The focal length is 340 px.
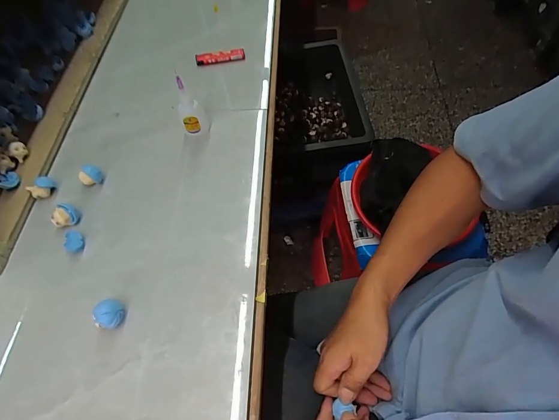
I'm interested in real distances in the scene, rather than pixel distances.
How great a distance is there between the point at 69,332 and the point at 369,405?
344 millimetres

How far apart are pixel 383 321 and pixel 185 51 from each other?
47.5 centimetres

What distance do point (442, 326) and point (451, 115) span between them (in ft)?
4.07

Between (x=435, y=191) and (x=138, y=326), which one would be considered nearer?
(x=138, y=326)

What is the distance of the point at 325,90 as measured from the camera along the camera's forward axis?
1.11 meters

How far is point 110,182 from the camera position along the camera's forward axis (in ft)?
1.45

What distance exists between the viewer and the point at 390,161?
714 mm

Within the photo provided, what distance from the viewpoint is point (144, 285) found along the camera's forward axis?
369 mm

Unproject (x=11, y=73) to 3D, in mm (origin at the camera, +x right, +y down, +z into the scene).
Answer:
(-401, -205, 509)

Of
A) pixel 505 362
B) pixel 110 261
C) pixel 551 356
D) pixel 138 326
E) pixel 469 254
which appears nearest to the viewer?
pixel 551 356

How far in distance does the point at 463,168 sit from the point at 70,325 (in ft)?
1.55

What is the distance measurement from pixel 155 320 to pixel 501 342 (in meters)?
0.33

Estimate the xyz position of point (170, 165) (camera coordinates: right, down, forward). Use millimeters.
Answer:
(-144, -59, 451)

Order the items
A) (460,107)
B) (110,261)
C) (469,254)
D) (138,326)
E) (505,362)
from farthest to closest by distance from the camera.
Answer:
(460,107), (469,254), (110,261), (138,326), (505,362)

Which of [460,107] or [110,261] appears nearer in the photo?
[110,261]

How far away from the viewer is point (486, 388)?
0.30 meters

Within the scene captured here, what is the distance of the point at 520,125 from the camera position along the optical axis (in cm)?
34.4

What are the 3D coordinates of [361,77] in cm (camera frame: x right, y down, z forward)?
(37.8, -61.1, 157.0)

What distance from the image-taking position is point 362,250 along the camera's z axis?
68.9cm

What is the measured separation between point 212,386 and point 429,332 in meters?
0.24

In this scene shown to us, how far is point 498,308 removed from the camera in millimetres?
332

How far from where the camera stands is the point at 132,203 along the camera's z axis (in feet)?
1.40

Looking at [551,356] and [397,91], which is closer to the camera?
[551,356]
